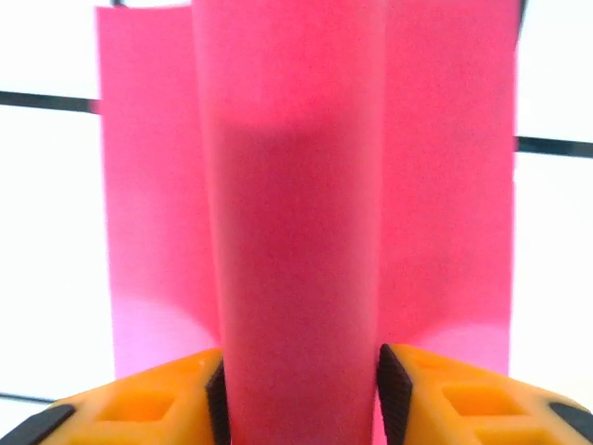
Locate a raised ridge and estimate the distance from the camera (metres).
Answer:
[298,183], 0.063 metres

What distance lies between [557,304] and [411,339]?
0.145ft

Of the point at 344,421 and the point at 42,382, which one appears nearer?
the point at 344,421

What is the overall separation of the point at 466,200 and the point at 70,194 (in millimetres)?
115

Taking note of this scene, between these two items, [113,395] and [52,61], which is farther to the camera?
[52,61]

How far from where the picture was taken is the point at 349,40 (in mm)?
60

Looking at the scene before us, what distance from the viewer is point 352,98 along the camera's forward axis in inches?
2.46

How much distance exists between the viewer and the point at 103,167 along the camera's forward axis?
4.26 inches

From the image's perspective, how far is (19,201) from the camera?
0.116m

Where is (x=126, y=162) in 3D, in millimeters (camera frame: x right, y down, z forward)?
(-48, -17, 106)

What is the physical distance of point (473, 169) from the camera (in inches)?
3.95

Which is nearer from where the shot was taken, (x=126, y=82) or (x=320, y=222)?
(x=320, y=222)

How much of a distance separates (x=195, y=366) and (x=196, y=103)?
6.5 centimetres

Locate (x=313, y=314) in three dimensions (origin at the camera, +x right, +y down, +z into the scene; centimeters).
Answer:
(0.3, 1.7, 6.9)

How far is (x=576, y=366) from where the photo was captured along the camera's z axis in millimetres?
113

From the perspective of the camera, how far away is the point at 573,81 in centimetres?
9.4

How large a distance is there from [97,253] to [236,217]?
7.3cm

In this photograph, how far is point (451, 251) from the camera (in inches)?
4.12
